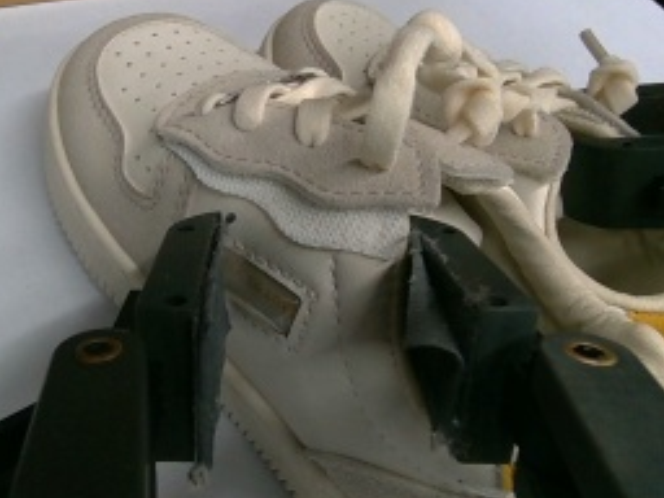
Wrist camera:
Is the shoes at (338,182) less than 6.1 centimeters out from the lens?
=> no
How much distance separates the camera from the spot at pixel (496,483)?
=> around 8.6 centimeters
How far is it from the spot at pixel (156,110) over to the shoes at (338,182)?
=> around 4.8 centimeters
